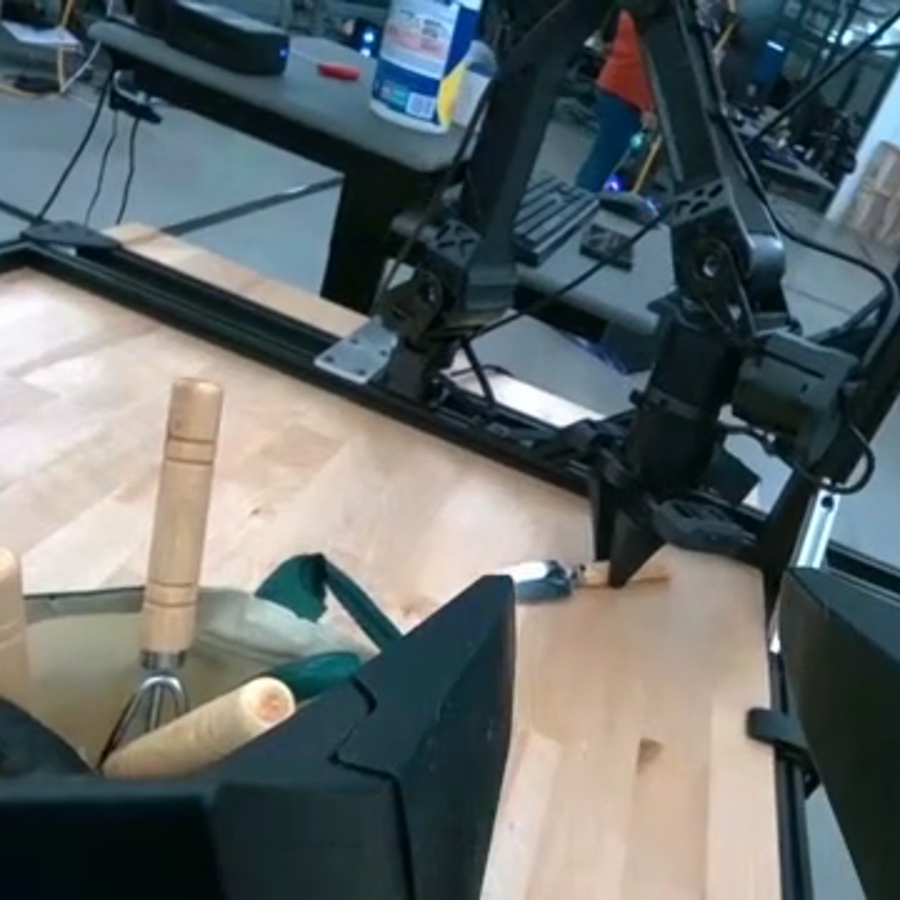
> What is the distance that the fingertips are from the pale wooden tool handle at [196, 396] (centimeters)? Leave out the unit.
21.2
